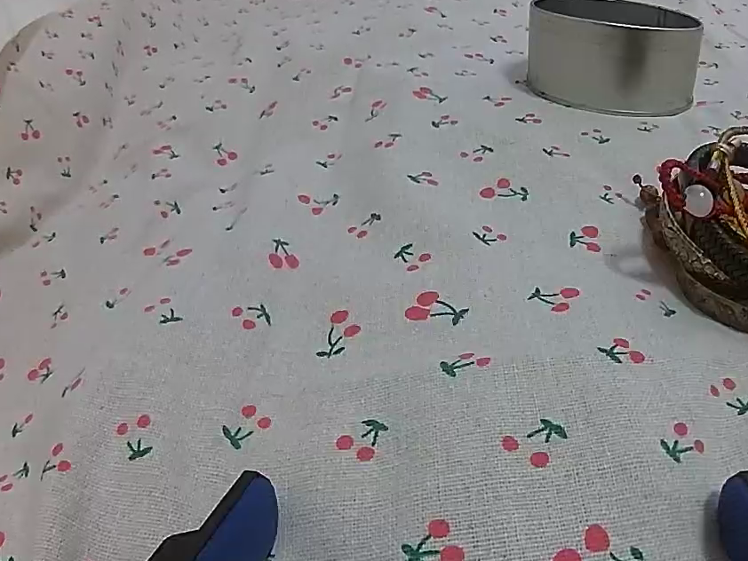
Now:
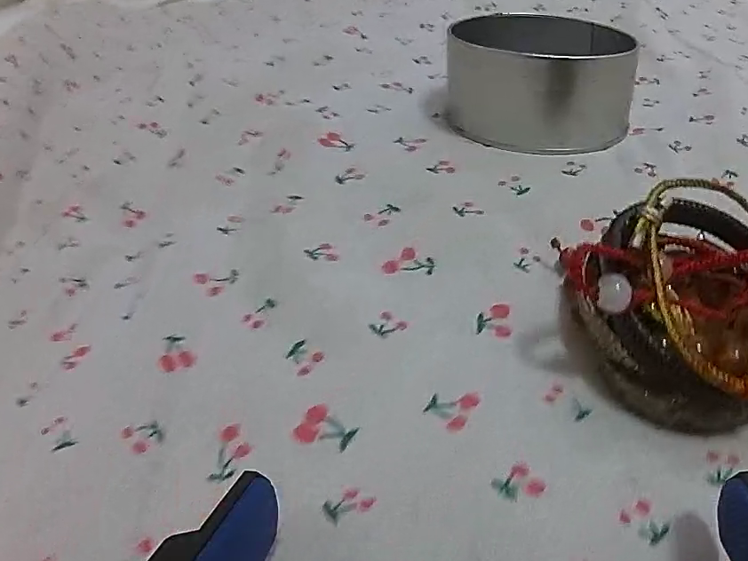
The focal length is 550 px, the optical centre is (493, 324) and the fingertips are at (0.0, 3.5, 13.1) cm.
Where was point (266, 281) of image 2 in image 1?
[367, 203]
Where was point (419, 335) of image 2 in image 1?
[519, 244]
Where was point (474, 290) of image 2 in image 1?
[566, 214]
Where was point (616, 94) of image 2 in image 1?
[683, 66]
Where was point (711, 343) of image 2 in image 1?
out of view
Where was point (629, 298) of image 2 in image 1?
[711, 207]
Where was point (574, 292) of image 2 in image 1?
[656, 219]
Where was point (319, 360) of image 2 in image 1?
[427, 260]
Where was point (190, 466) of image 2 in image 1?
[298, 343]
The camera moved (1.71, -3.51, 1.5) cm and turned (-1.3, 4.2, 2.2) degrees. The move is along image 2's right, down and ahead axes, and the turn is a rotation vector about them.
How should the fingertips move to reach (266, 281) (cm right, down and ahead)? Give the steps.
In image 1: (367, 203)
Lens distortion: small
With the camera's turn undone = (367, 203) rotated by (1.3, -4.2, -2.2) degrees = (318, 193)
Shift in y = 193 - 281 = -88 px
Pixels from centre = 193 - 324 = -131 px
Depth = (focal length * move down - pixels from centre * move ahead) / shift = (550 * (-3.51) - (-131) * 1.5) / (-88) = (-1930.5 - (-196.5)) / (-88) = -1734 / (-88) = 19.7 cm
Right of the camera ≈ -8.7 cm
Down from the camera ≈ -1.6 cm
Offset = (right, down, depth) - fingertips = (-8.7, -1.6, 19.7) - (0.0, 3.5, 13.1) = (-8.7, -5.1, 6.6) cm
Would closing now pinch that exact spot? no
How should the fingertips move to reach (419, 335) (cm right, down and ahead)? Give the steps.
In image 1: (519, 244)
Lens distortion: small
With the camera's turn undone = (519, 244) rotated by (1.3, -4.2, -2.2) degrees = (475, 231)
Shift in y = 231 - 335 = -104 px
Pixels from centre = 231 - 324 = -93 px
Depth = (focal length * move down - pixels from centre * move ahead) / shift = (550 * (-3.51) - (-93) * 1.5) / (-104) = (-1930.5 - (-139.5)) / (-104) = -1791 / (-104) = 17.2 cm
Right of the camera = (x - centre x) * depth / focal length = (419 - 493) * 17.2 / 550 = -2.3 cm
Down from the camera = (y - centre y) * depth / focal length = (335 - 324) * 17.2 / 550 = 0.3 cm
Offset = (right, down, depth) - fingertips = (-2.3, 0.3, 17.2) - (0.0, 3.5, 13.1) = (-2.3, -3.2, 4.1) cm
Would closing now pinch that exact spot? no
